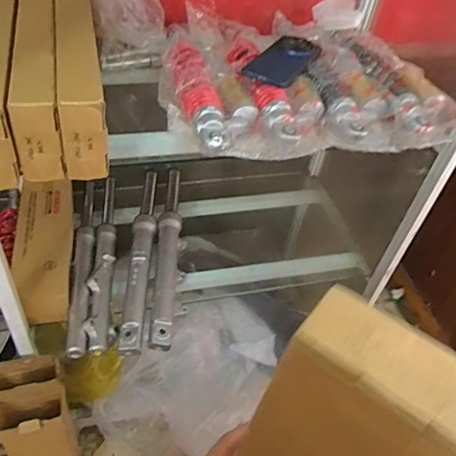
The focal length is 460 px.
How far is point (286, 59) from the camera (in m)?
0.752
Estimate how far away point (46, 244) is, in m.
0.893
